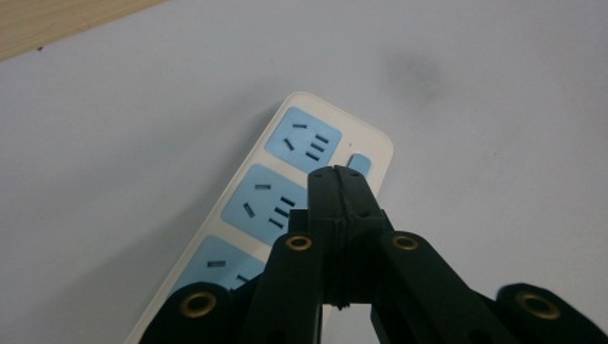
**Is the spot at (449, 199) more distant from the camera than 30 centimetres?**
no

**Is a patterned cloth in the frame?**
no

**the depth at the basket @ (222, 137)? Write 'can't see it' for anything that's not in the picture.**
can't see it

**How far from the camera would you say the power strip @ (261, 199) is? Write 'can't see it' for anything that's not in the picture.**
about 15.2 centimetres

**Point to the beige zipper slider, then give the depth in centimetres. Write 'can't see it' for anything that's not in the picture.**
can't see it

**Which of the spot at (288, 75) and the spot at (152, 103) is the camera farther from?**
the spot at (288, 75)

